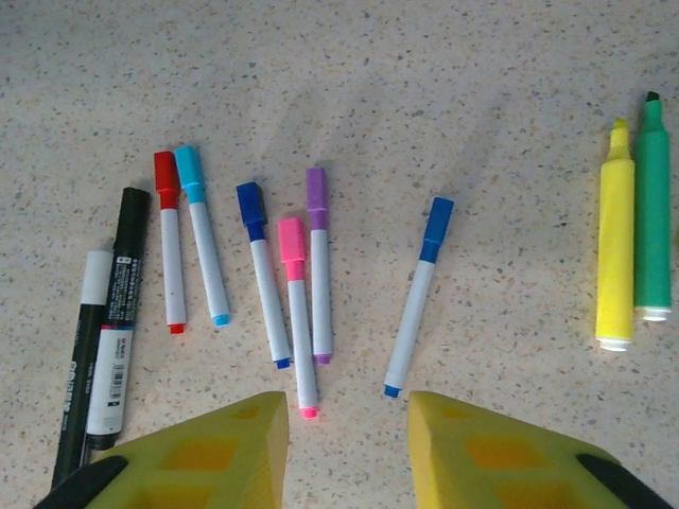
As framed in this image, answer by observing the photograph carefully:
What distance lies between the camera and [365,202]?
9.38 inches

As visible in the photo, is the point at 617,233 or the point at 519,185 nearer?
the point at 617,233

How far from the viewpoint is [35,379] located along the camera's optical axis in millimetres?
241

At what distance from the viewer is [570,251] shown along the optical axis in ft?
0.729

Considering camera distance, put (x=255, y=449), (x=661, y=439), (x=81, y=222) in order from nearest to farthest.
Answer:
1. (x=255, y=449)
2. (x=661, y=439)
3. (x=81, y=222)

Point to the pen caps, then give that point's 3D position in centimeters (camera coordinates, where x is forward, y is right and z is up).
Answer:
[291,235], at (22.9, -2.7, 1.3)

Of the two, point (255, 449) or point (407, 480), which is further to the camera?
point (407, 480)

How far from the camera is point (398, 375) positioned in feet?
0.698

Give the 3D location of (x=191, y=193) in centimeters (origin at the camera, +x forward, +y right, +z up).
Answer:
(23.9, -8.6, 3.8)

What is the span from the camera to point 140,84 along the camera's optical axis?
26.6 centimetres

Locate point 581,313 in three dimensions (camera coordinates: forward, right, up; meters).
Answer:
(0.216, 0.127, -0.029)

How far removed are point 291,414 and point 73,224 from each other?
17.7 centimetres

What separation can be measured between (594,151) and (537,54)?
0.219 feet

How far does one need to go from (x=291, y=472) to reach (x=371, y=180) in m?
0.165

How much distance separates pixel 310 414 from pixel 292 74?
0.199 metres

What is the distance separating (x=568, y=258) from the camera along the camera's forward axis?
0.728 feet

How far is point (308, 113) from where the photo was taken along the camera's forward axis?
25.1 cm

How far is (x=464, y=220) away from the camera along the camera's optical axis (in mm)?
231
